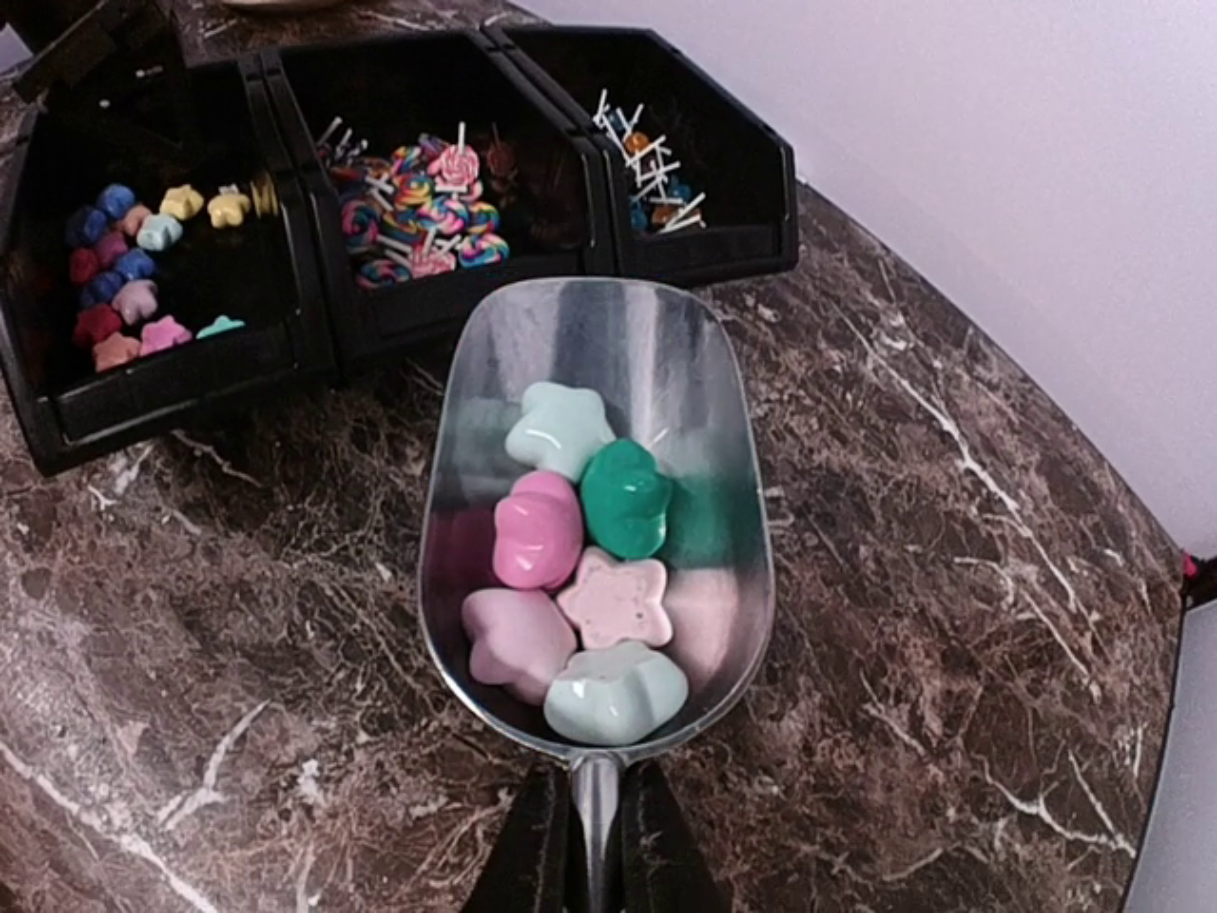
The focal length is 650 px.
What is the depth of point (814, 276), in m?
0.431
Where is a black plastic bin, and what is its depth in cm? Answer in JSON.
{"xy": [400, 86], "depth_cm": 30.1}
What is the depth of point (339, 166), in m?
0.300
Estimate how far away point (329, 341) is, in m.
0.218
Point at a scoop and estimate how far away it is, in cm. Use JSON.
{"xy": [643, 343], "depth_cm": 14.3}
